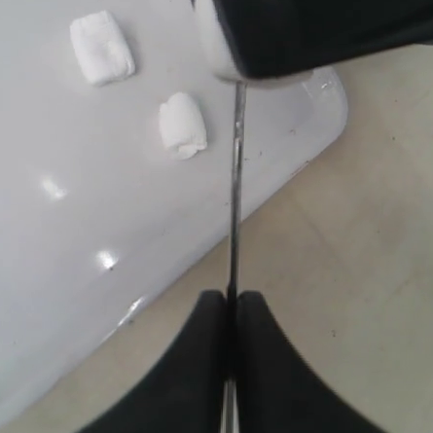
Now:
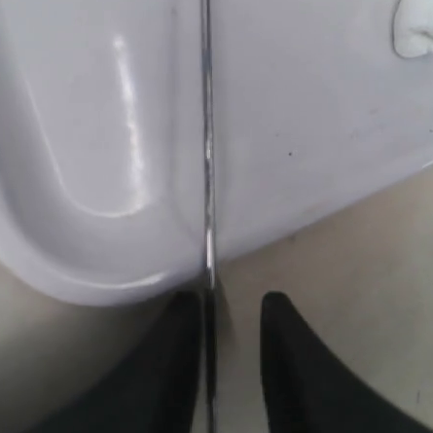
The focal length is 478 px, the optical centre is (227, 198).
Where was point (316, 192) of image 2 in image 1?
[137, 283]
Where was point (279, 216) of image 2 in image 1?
[108, 313]
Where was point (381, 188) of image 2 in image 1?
[194, 259]
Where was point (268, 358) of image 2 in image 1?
on the gripper
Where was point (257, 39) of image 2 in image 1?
[51, 200]
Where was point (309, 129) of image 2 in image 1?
[118, 242]
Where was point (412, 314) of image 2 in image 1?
hidden
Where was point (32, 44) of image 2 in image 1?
out of view
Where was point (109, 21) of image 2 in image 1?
out of view
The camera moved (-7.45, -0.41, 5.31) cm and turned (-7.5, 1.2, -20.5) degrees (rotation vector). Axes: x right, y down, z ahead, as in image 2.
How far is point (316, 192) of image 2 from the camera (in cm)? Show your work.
Same point in image 1: (137, 283)
Lens distortion: small
Without the rotation = (137, 283) rotated by (7.5, -1.2, 20.5) degrees = (115, 183)
Parallax in x = 115 − 316 = -201 px
Pixels from centre = 115 − 227 = -112 px
Depth = (focal length × move right − pixels from centre × move ahead) ÷ parallax = (478 × (-7.45) − (-112) × 5.31) ÷ (-201) = (-3561.1 − (-594.72)) ÷ (-201) = -2966.38 ÷ (-201) = 14.8 cm
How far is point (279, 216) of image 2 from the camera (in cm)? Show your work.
Same point in image 1: (108, 313)
Lens distortion: small
Without the rotation = (108, 313) rotated by (7.5, -1.2, 20.5) degrees = (78, 201)
Parallax in x = 78 − 279 = -201 px
Pixels from centre = 78 − 227 = -149 px
Depth = (focal length × move right − pixels from centre × move ahead) ÷ parallax = (478 × (-7.45) − (-149) × 5.31) ÷ (-201) = (-3561.1 − (-791.19)) ÷ (-201) = -2769.91 ÷ (-201) = 13.8 cm
